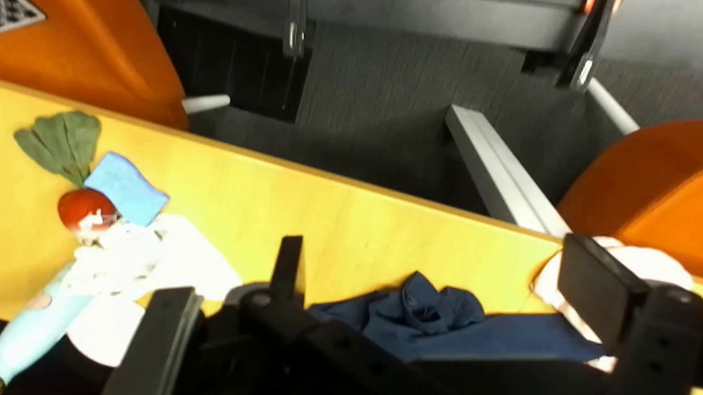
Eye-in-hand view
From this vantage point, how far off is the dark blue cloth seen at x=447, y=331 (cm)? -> Roughly 77.2 cm.
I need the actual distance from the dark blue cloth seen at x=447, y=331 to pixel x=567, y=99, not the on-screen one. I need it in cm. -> I'd say 91.2 cm.
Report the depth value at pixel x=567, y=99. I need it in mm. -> Close to 1369 mm.
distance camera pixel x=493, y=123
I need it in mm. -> The camera is 1431 mm from pixel x=493, y=123.
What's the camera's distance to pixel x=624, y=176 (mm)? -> Pixel x=624, y=176 sits about 1058 mm away.
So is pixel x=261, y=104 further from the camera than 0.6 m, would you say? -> Yes
